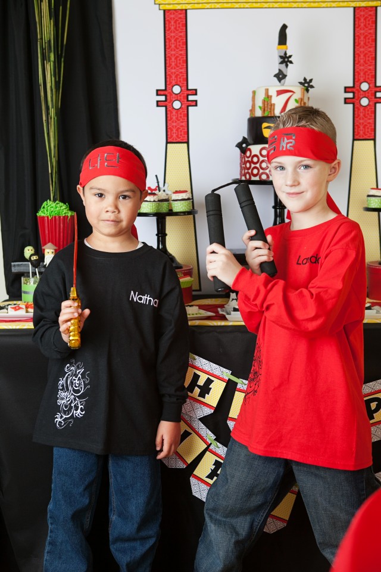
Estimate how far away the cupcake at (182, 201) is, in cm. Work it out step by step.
Edge pixels: (181, 190), (181, 212)
True size ≈ 8.1 cm
Size in pixels = 212 - 190 = 22 px
Focal length ≈ 570 px
Distance = focal length × true size / size in pixels = 570 × 8.1 / 22 = 209.9 cm
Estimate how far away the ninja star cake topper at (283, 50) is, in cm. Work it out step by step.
Edge pixels: (286, 24), (281, 85)
True size ≈ 22.9 cm
Size in pixels = √((286 - 281)² + (85 - 24)²) = 61 px
Distance = focal length × true size / size in pixels = 570 × 22.9 / 61 = 214.0 cm
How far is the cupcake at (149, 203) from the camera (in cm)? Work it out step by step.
Edge pixels: (148, 193), (148, 213)
True size ≈ 6.9 cm
Size in pixels = 213 - 193 = 20 px
Distance = focal length × true size / size in pixels = 570 × 6.9 / 20 = 196.7 cm
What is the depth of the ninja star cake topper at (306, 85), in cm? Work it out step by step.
Edge pixels: (304, 77), (314, 88)
True size ≈ 5.8 cm
Size in pixels = √((314 - 304)² + (88 - 77)²) = 15 px
Distance = focal length × true size / size in pixels = 570 × 5.8 / 15 = 220.4 cm
